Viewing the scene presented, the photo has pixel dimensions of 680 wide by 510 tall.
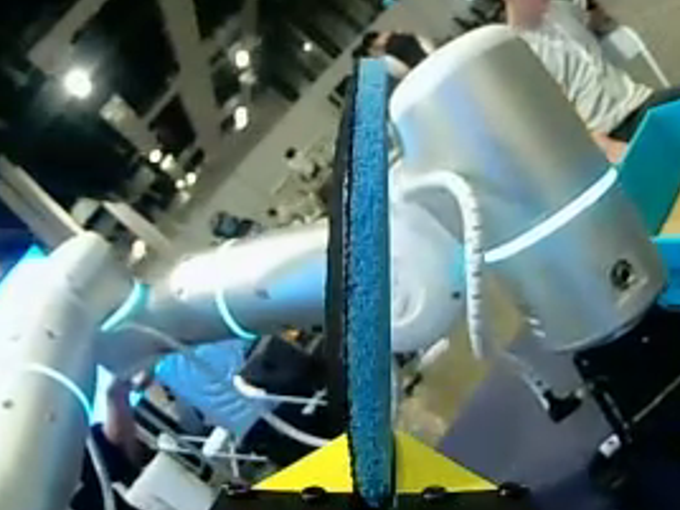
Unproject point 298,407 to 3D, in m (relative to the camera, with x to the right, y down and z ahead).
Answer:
(-0.243, 0.859, 2.934)

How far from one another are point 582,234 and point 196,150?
770.7 cm

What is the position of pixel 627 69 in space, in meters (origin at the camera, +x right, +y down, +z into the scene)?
(1.063, -0.688, 1.695)

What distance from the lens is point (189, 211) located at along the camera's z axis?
7138mm

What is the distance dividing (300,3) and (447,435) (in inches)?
301.15

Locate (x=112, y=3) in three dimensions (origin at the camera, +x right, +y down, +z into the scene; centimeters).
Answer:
(-288.1, -307.9, 570.7)

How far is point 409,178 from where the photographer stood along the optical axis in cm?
30.2

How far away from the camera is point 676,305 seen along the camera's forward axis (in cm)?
64.8

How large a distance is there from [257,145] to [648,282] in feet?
23.24

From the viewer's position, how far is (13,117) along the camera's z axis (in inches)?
221.88

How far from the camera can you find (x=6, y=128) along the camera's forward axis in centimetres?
564.4

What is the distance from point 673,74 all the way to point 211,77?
20.642ft

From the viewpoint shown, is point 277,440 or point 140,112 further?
point 140,112

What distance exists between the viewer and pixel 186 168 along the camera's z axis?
24.528ft

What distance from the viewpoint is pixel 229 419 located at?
330.3 centimetres

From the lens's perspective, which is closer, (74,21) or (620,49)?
(620,49)

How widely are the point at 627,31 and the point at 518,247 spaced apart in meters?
1.86

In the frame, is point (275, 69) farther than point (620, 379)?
Yes

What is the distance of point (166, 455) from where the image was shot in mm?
4049

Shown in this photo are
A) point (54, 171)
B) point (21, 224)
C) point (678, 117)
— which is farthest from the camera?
point (54, 171)

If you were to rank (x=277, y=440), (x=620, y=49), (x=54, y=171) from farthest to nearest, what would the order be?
1. (x=54, y=171)
2. (x=277, y=440)
3. (x=620, y=49)

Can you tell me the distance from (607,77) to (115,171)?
277.70 inches

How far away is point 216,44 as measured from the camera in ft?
23.95
